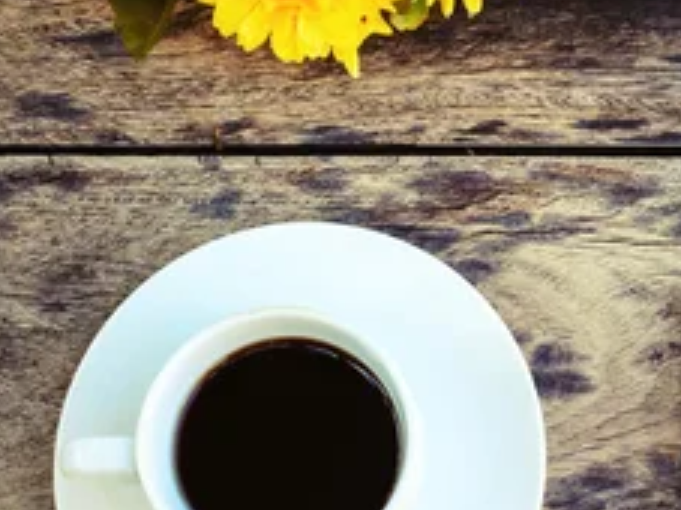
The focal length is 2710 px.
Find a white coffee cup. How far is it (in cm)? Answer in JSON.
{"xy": [169, 421], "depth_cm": 83.9}
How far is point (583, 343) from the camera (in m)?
0.923
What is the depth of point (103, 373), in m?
0.889
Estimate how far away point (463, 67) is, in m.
0.933
